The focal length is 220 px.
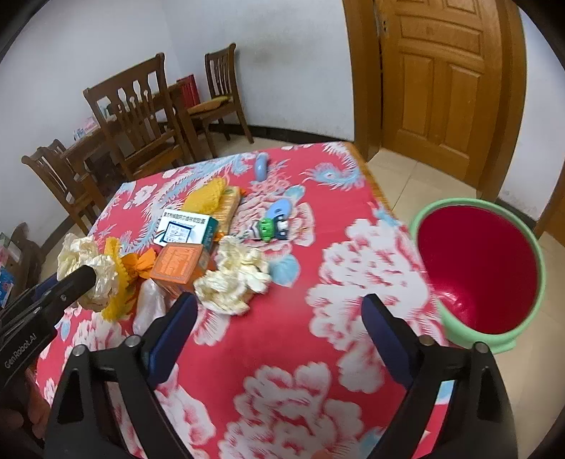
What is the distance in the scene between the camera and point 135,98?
2.339ft

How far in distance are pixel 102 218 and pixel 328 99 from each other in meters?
1.371

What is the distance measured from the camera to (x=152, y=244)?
0.913 ft

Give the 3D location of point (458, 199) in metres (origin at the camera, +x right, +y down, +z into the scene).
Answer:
(0.294, -0.052, 0.278)

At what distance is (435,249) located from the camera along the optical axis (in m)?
0.341

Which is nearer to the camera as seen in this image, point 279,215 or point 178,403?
point 178,403

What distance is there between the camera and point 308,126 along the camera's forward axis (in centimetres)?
148.0

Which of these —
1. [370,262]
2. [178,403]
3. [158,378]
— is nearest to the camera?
[158,378]

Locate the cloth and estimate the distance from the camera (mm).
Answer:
(353, 269), 206 mm

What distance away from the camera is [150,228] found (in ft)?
1.012

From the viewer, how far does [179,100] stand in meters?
1.044

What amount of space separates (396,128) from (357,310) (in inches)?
59.42

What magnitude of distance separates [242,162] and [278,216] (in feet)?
0.656

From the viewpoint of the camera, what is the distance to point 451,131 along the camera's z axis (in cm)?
96.1

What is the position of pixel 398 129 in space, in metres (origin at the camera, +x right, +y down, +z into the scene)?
(0.797, -0.690, 1.250)

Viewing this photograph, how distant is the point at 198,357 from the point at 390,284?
0.190 m

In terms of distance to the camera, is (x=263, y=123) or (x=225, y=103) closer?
(x=225, y=103)

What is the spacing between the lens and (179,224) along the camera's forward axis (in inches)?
9.74
